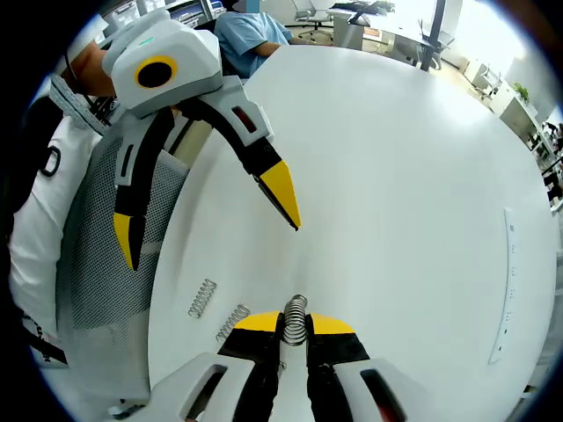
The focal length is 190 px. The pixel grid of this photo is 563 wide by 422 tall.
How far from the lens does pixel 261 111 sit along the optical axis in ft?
0.369

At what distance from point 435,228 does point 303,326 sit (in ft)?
0.683

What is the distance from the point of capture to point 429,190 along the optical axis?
20.2cm

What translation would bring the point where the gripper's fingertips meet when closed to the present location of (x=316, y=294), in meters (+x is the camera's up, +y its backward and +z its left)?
(-0.011, -0.060, -0.024)

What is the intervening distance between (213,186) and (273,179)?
15.0 cm

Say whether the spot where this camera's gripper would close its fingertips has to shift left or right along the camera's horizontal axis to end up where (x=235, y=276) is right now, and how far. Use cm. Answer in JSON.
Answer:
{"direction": "left", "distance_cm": 6.5}

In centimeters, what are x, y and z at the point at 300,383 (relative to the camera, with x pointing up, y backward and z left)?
(-18.0, -15.6, -1.2)

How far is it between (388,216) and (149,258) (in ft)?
1.122

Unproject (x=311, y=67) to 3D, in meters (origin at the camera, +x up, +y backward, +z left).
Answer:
(0.359, -0.308, -0.051)

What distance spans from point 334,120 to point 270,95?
136mm

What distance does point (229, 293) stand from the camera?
0.194 metres

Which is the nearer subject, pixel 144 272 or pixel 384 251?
pixel 384 251

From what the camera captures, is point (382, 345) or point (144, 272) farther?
point (144, 272)

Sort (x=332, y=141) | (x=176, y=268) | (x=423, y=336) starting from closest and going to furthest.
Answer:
1. (x=423, y=336)
2. (x=176, y=268)
3. (x=332, y=141)

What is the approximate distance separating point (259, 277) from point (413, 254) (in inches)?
7.06

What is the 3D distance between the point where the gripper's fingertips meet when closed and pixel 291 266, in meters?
0.073

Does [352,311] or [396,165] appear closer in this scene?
[352,311]

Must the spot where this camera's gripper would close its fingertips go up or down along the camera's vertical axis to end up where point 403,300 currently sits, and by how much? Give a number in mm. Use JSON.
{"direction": "down", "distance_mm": 23}

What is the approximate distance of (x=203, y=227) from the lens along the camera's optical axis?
22.1cm

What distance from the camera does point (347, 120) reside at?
9.71 inches

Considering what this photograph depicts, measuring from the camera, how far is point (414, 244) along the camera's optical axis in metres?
0.186

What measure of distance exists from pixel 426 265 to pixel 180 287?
0.307 metres

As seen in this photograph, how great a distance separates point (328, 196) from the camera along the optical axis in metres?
0.214

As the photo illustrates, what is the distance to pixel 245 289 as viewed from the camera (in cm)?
19.4

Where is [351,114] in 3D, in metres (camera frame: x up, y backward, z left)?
(0.177, -0.250, -0.099)

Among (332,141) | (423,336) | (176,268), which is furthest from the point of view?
(332,141)

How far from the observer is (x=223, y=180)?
23.7 centimetres
